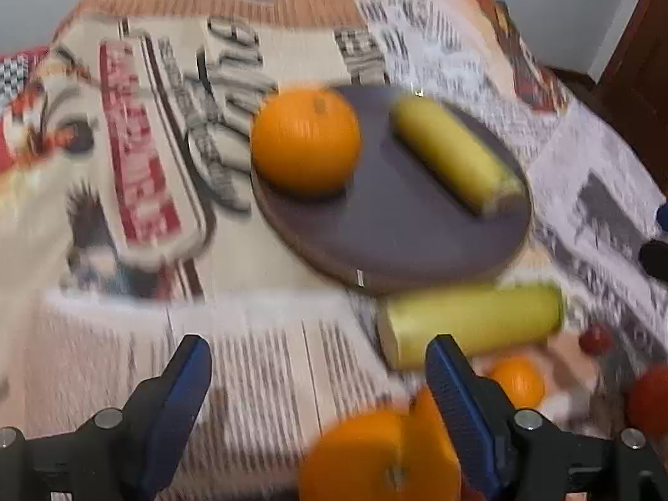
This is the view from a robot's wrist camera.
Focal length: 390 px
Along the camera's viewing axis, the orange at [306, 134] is 20.3 cm out.
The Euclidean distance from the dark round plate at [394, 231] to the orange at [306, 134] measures 7.9 cm.
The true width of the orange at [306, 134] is 6.3 cm.
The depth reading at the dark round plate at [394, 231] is 23.3 cm.
